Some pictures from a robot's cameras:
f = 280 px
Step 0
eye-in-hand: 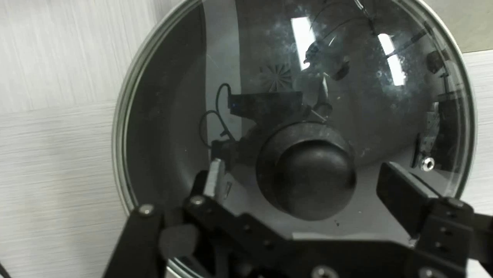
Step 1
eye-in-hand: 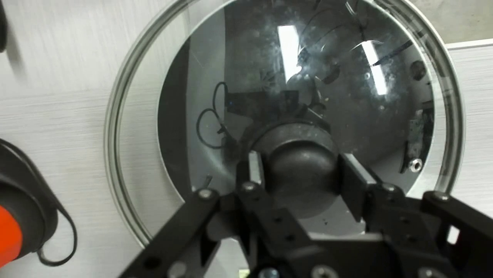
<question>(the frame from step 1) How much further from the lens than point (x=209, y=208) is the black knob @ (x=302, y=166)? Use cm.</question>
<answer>4.5cm.</answer>
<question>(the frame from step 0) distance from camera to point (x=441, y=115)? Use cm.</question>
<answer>Maybe 19.0cm.</answer>
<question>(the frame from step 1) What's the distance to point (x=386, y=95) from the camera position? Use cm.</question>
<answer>20.3cm, roughly.</answer>
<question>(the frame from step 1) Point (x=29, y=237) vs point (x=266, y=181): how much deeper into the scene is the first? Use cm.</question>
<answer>23.9cm more distance.</answer>
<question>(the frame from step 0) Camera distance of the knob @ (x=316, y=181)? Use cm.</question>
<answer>It's roughly 14.7cm from the lens.</answer>
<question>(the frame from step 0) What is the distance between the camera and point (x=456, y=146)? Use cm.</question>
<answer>Roughly 19.2cm.</answer>
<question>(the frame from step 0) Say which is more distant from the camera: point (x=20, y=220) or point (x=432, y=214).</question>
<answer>point (x=20, y=220)</answer>
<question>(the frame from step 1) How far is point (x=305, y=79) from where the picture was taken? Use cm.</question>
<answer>Somewhere near 20.0cm.</answer>
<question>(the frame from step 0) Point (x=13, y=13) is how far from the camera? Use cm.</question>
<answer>About 27.7cm.</answer>
